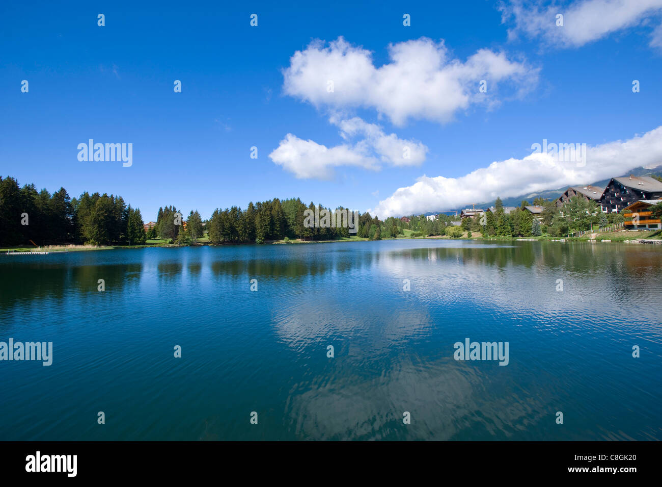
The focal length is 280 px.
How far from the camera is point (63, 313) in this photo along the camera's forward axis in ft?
76.0

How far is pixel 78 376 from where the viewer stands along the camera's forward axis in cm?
1310

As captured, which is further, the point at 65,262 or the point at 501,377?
the point at 65,262

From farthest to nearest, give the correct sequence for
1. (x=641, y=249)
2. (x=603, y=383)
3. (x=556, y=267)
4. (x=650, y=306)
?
1. (x=641, y=249)
2. (x=556, y=267)
3. (x=650, y=306)
4. (x=603, y=383)

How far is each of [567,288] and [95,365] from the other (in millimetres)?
38699

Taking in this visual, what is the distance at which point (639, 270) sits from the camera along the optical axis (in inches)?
1359

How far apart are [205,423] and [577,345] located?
62.9 ft

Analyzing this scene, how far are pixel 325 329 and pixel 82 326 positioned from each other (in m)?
17.6

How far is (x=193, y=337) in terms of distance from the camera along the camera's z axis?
1778cm

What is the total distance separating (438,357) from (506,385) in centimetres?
322

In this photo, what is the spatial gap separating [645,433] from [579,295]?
2161 centimetres

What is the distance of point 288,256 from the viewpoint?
74.7 metres

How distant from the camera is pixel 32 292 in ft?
100.0

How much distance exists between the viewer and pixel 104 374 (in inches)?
524

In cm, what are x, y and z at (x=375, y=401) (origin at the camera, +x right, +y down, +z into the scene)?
(173, 614, 1076)

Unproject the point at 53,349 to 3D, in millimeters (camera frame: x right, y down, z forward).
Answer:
(-16346, 6214, 16297)

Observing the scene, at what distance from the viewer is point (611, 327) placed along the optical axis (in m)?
17.9

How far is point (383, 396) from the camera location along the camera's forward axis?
1104cm

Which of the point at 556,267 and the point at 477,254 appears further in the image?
the point at 477,254

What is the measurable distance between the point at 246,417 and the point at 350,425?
3742mm

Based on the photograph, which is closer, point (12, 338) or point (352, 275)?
point (12, 338)

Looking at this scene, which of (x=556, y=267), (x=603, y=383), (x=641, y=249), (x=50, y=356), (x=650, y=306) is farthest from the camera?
(x=641, y=249)
